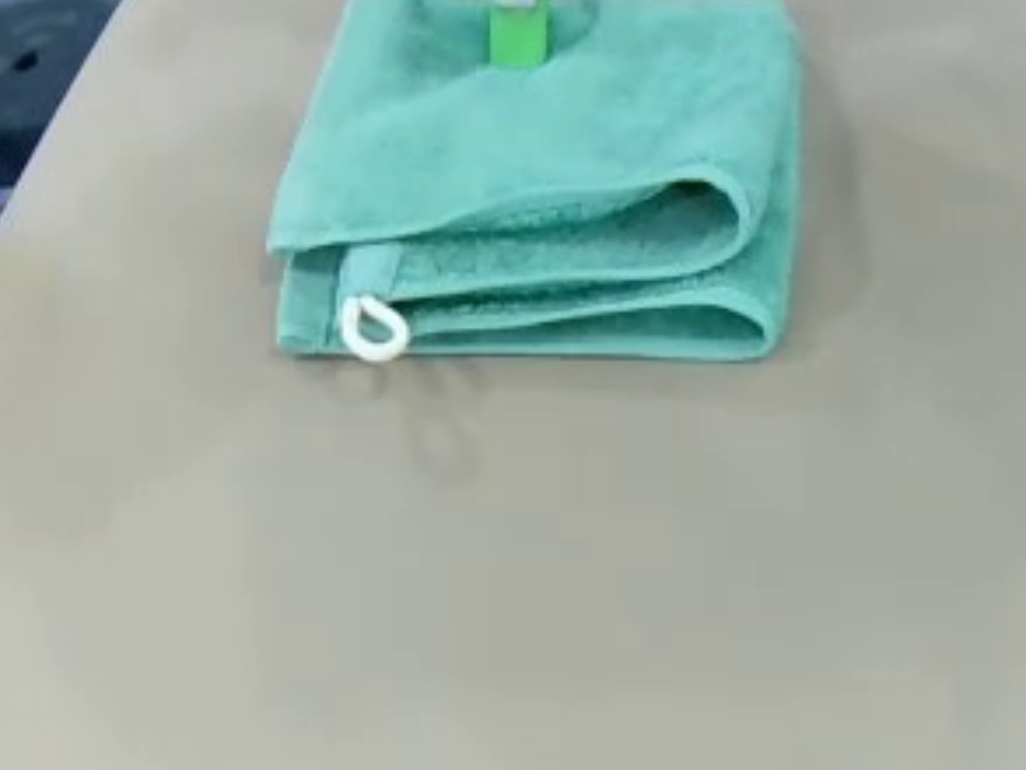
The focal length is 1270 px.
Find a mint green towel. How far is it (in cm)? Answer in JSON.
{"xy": [590, 197], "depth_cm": 41.3}
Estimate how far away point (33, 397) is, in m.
0.426
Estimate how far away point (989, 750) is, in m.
0.346
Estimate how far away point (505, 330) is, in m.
0.418
